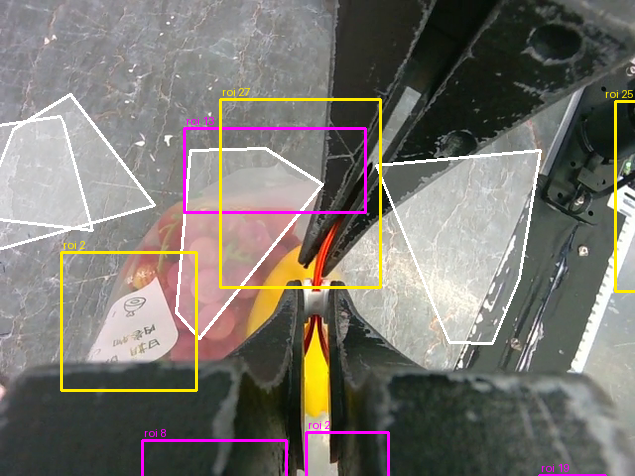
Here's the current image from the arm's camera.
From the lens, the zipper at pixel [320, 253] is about 0.14 meters away.
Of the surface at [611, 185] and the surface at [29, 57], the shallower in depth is the surface at [29, 57].
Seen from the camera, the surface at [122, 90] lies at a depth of 0.36 meters.
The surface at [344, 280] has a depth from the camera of 0.37 meters.
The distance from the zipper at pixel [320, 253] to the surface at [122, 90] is 0.33 meters.
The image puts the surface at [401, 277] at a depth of 0.38 meters.
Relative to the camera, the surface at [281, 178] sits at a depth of 0.37 meters.
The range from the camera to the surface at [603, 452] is 0.03 meters.
